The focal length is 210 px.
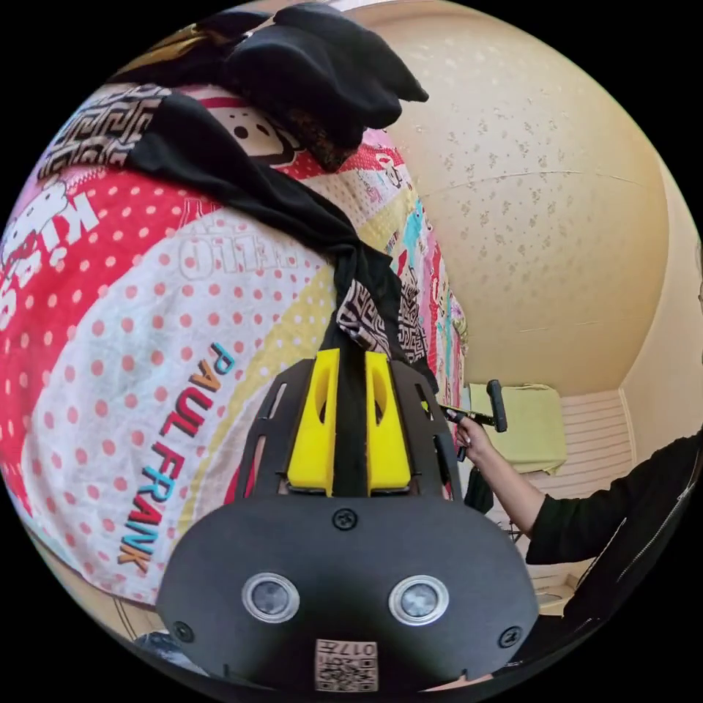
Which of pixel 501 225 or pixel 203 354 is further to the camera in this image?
pixel 501 225

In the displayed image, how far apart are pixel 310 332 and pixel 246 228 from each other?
129mm

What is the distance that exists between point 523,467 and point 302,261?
258.5 cm

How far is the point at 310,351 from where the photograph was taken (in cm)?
22.2

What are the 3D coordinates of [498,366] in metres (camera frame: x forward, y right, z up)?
(1.925, 1.549, -0.071)

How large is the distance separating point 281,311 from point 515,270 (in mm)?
1722

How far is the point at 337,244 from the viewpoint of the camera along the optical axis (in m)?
0.24

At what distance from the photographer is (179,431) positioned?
0.10 metres

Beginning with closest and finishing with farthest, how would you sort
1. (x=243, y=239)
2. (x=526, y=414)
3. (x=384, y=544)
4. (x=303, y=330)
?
(x=384, y=544) < (x=243, y=239) < (x=303, y=330) < (x=526, y=414)

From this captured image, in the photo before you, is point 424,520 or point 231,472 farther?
point 231,472

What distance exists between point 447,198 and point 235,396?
1537 mm

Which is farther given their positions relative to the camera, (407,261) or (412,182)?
(412,182)

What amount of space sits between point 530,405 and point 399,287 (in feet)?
8.02

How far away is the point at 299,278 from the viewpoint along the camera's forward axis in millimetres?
216

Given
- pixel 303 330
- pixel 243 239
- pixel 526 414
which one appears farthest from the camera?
pixel 526 414

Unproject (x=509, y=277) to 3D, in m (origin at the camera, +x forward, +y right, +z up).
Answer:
(1.244, 1.175, 0.623)

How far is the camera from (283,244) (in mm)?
200

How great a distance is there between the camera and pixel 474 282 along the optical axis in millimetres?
1392

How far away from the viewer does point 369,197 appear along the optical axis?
0.40 m

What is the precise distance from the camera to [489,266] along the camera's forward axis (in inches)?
49.04

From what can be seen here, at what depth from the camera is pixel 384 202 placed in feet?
1.59

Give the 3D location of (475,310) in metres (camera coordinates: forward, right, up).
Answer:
(1.571, 1.033, 0.419)

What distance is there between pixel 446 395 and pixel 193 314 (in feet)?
3.22
